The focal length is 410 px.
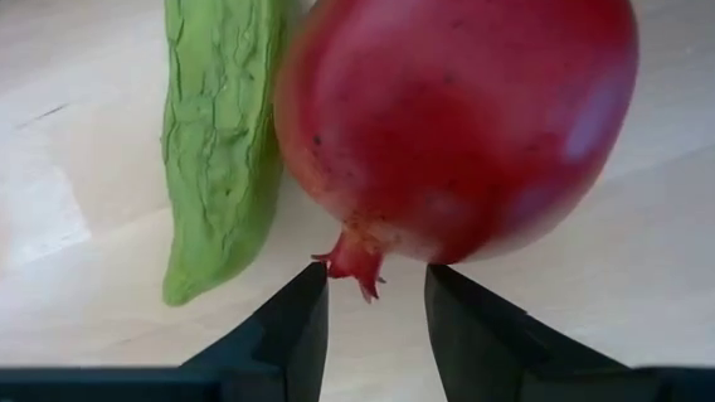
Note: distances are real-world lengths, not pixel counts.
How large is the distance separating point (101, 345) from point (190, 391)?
0.18 metres

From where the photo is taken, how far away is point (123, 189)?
159mm

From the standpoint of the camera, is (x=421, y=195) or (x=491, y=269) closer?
(x=421, y=195)

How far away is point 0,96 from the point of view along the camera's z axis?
0.16 metres

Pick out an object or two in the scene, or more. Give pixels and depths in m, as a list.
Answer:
- red pomegranate [462,109]: 0.076 m
- wrinkled green vegetable [223,121]: 0.120 m

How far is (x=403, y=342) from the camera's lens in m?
0.15

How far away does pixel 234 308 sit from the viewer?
6.35 inches

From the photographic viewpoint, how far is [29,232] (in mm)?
167

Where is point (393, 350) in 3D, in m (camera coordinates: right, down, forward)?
(0.014, 0.058, 0.156)

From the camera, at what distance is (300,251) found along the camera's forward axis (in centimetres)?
15.5

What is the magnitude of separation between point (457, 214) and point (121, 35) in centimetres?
14.5

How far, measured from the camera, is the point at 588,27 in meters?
0.07

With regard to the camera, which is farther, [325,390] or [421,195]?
[325,390]

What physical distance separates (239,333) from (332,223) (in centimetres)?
9.0

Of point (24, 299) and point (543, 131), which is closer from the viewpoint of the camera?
point (543, 131)

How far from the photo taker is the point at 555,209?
86 millimetres

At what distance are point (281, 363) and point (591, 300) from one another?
0.427ft

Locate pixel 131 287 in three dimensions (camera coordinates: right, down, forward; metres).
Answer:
(-0.095, 0.037, 0.165)
